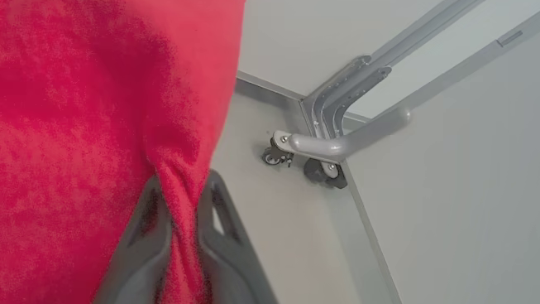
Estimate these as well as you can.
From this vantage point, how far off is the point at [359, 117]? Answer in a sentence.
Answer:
The z-distance from the camera to the point at [359, 117] is 37.7 in.
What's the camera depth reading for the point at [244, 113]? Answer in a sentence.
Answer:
The depth of the point at [244, 113] is 34.2 in.
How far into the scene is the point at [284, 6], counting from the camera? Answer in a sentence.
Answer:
The depth of the point at [284, 6] is 27.1 in.
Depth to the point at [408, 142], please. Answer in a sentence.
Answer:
Along the camera's viewing axis, the point at [408, 142] is 31.2 in out.
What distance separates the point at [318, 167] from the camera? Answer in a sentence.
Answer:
From the lens, the point at [318, 167] is about 34.9 in away.
